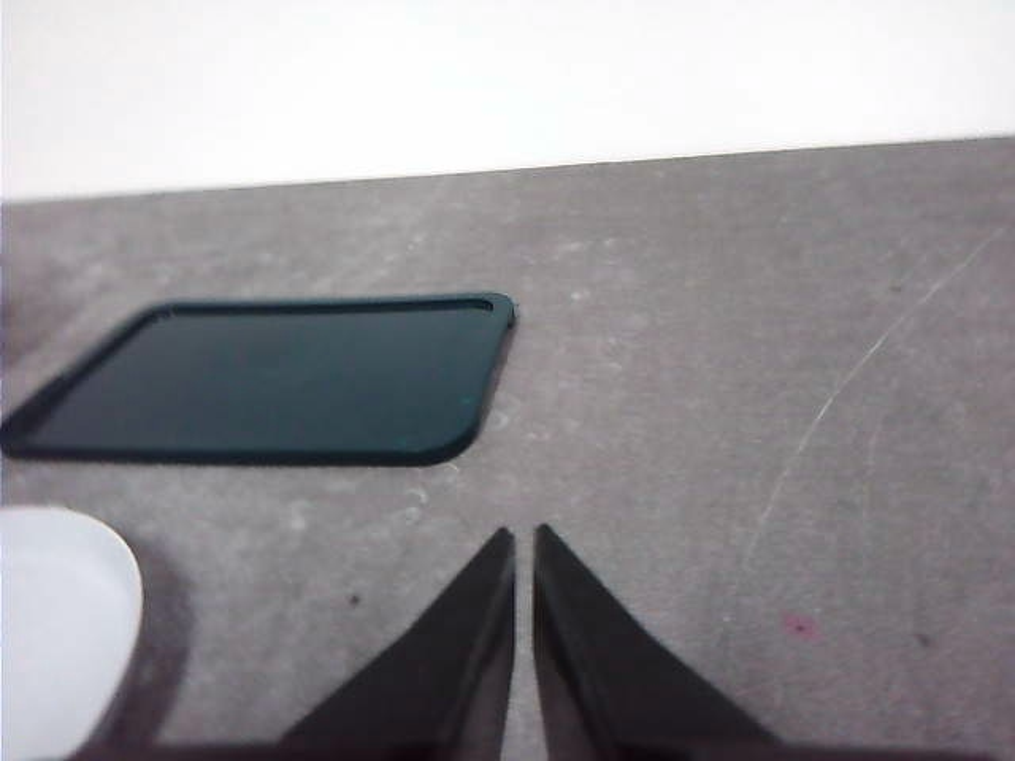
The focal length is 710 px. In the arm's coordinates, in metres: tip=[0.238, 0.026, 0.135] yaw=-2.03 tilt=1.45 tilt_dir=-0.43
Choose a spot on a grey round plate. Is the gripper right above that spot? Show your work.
Grey round plate: at (57, 627)
Where the gripper would land: below the image
Gap right in the image ≈ -0.195 m
Gap up in the image ≈ 0.097 m
Image right, in the arm's axes = (cos(yaw), sin(yaw)) = (cos(-2.03), sin(-2.03)) = (-0.443, -0.896)
Image up, in the arm's axes = (-sin(yaw), cos(yaw)) = (0.896, -0.443)
Move = gap right × image right + gap up × image up = -0.195 × (-0.443, -0.896) + 0.097 × (0.896, -0.443) = (0.173, 0.132) m
Goal = tip + move = (0.238, 0.026) + (0.173, 0.132) = (0.411, 0.158) m
Length of the move = √(0.173² + 0.132²) = 0.218 m
Lined up (within 0.02 m)? 0.218 ≥ 0.02, so no
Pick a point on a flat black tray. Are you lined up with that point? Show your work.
Flat black tray: at (271, 381)
Where the gripper would land: below the image
Gap right in the image ≈ -0.159 m
Gap up in the image ≈ 0.260 m
Image right, in the arm's axes = (cos(yaw), sin(yaw)) = (cos(-2.03), sin(-2.03)) = (-0.443, -0.896)
Image up, in the arm's axes = (-sin(yaw), cos(yaw)) = (0.896, -0.443)
Move = gap right × image right + gap up × image up = -0.159 × (-0.443, -0.896) + 0.260 × (0.896, -0.443) = (0.303, 0.027) m
Goal = tip + move = (0.238, 0.026) + (0.303, 0.027) = (0.541, 0.053) m
Length of the move = √(0.303² + 0.027²) = 0.304 m
Lined up (within 0.02 m)? 0.304 ≥ 0.02, so no
